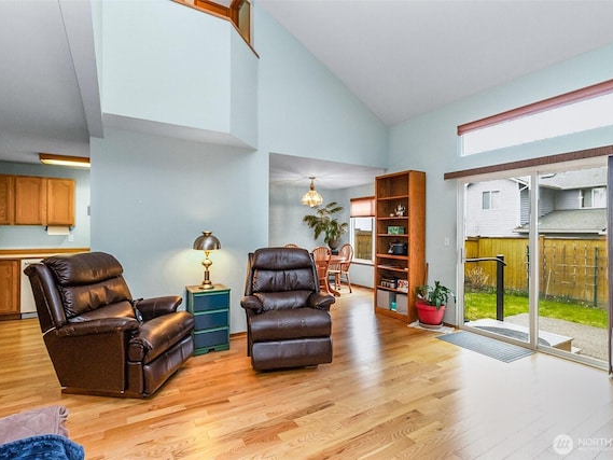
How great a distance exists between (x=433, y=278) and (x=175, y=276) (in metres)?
3.46

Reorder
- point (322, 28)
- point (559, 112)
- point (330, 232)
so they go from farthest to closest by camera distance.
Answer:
point (330, 232)
point (322, 28)
point (559, 112)

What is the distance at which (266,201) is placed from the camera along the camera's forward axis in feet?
13.3

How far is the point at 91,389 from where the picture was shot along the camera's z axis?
93.8 inches

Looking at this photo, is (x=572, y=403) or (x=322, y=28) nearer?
(x=572, y=403)

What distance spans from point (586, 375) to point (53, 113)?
17.6ft

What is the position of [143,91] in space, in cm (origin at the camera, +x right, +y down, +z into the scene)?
(-149, -127, 283)

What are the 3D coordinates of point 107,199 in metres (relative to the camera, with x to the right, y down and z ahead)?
(-2.10, -0.32, 3.26)

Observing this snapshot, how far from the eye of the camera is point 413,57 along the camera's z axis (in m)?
3.79

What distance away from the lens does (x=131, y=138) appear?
3.35 metres

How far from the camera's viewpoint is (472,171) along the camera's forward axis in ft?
12.6

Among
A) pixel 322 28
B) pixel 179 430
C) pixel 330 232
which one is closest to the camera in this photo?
pixel 179 430

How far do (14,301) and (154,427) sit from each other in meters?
3.86

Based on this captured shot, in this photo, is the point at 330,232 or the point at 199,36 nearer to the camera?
the point at 199,36

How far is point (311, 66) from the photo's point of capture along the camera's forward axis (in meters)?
4.38

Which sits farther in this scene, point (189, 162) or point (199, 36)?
point (189, 162)

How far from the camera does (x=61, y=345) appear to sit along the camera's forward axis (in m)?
2.35

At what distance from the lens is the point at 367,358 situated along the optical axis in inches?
124

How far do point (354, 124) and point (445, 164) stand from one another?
148 centimetres

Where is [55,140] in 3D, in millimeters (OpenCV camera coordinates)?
(-2967, -1058, 3657)

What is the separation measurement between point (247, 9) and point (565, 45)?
3552mm

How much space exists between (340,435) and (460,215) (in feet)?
10.5

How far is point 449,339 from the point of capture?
3.69 meters
